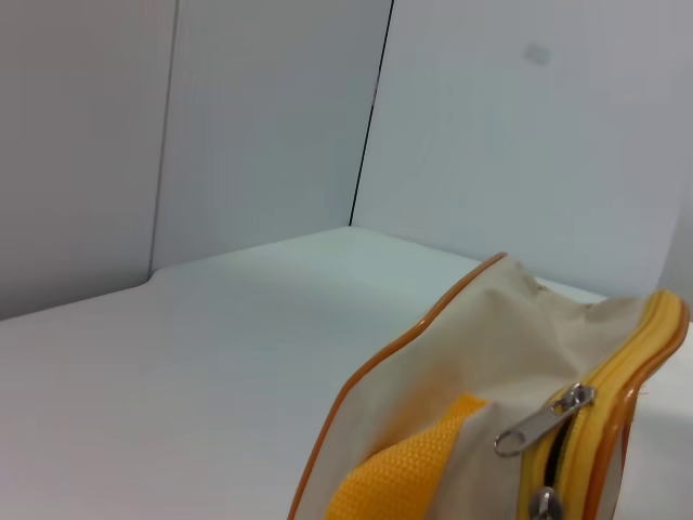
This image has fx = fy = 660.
So how far is pixel (106, 107) from pixel (119, 426)?
1. 27.1 cm
2. 13.2 cm
Answer: 1
What is the distance between pixel (88, 158) and pixel (437, 196), measured point to point?
1. 95.1 cm
2. 50.0 cm
Answer: 2
Which one is more distant from the lens: pixel (88, 158) or pixel (289, 441)?
1. pixel (289, 441)
2. pixel (88, 158)
Answer: 2
For this image, determine the depth of pixel (119, 426).
1. 60.6 cm
2. 22.0 cm
3. 100.6 cm
4. 36.6 cm
Answer: 4
What is the distance between the camera and pixel (259, 358)?
1. 89.1 cm
2. 47.8 cm
Answer: 2
